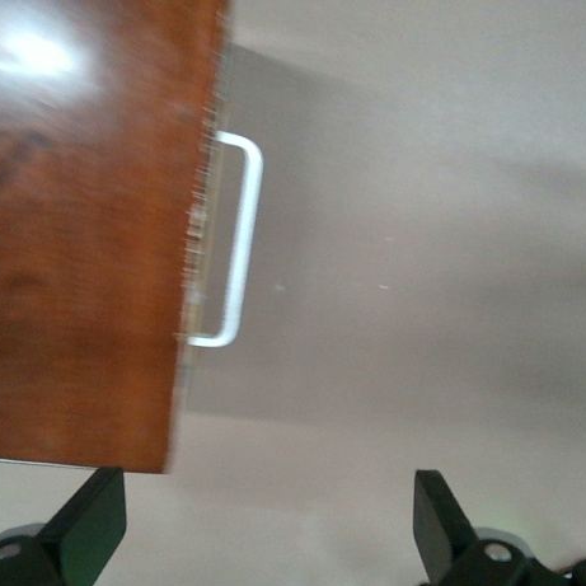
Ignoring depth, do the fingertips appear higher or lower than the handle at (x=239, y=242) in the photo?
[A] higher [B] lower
B
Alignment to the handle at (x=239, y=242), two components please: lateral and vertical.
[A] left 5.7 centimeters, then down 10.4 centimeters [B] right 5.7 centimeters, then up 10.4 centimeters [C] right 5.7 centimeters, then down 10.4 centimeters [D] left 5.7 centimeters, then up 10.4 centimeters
D
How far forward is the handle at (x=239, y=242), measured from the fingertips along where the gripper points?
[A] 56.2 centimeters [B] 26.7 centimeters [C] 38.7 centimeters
C
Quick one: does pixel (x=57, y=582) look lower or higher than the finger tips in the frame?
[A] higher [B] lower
B
